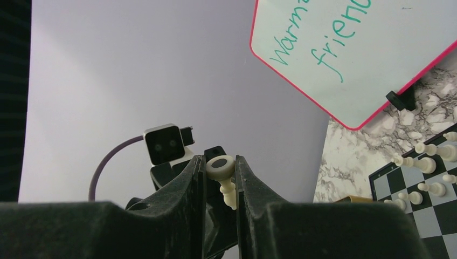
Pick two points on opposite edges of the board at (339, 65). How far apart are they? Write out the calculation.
Physical size ≈ 30.1 cm
Edges: (267, 65), (434, 65)
Size in the image = 434 - 267 = 167 px
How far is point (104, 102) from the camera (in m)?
0.711
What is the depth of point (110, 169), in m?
0.714
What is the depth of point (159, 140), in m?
0.273
